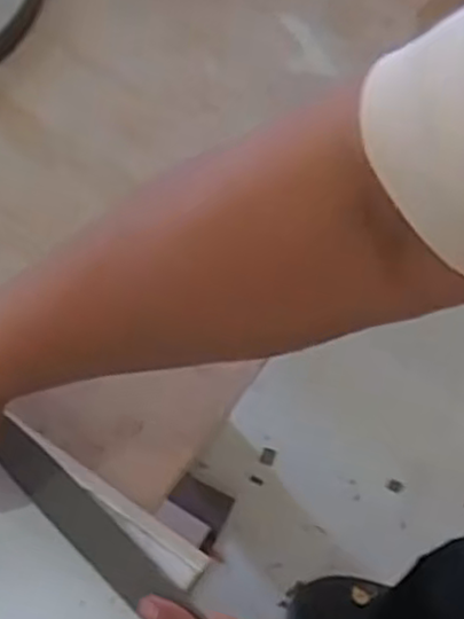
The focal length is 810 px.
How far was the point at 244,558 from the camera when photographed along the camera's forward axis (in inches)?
47.82

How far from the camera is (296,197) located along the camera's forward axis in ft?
0.87

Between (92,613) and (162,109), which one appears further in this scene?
(162,109)

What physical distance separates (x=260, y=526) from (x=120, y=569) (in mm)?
804

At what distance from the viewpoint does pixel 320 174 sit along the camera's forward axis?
0.26 m

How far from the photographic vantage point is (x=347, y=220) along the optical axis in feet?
0.87

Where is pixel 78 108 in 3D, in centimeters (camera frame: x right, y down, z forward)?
(-11.7, -15.1, 62.3)

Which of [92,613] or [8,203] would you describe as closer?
[92,613]

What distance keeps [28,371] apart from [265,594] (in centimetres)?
93.6

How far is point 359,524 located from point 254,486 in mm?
169

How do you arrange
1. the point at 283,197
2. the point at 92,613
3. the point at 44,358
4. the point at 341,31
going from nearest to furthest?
the point at 283,197, the point at 44,358, the point at 92,613, the point at 341,31

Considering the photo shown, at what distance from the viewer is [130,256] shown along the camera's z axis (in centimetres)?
30.1

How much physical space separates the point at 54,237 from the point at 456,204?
0.38 meters

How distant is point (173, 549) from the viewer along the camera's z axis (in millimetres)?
477

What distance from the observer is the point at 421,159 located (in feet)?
0.78

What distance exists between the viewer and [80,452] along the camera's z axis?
20.16 inches

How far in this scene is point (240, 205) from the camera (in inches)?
10.76

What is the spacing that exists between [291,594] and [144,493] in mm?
774

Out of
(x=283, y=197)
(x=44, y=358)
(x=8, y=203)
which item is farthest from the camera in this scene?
(x=8, y=203)

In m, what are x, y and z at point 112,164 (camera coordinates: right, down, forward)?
(-0.088, -0.104, 0.600)

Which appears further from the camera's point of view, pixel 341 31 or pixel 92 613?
pixel 341 31

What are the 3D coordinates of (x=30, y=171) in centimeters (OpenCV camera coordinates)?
(-14.8, -10.0, 59.5)

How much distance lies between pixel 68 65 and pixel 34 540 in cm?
36.8
